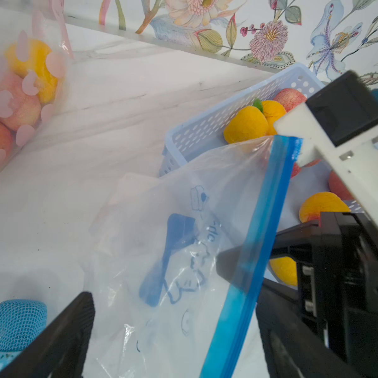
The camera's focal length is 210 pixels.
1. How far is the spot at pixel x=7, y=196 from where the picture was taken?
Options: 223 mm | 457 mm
223 mm
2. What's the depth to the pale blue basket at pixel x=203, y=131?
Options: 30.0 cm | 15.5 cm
30.0 cm
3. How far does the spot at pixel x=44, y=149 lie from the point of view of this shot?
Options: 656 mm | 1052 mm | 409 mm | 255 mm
255 mm
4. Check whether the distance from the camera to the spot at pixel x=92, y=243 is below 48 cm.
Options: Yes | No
Yes
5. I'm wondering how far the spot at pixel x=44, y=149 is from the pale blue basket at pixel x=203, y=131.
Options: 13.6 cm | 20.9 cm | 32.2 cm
20.9 cm
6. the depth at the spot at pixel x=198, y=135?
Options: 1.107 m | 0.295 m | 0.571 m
0.295 m
